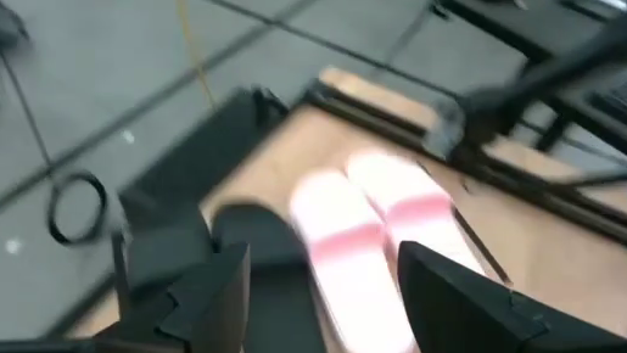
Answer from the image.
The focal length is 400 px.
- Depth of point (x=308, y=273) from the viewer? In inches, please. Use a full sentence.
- In this image, the depth of point (x=308, y=273) is roughly 17 inches.
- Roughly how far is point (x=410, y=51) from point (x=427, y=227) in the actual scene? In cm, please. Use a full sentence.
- The segment joining point (x=410, y=51) and point (x=427, y=227) has a length of 266 centimeters.
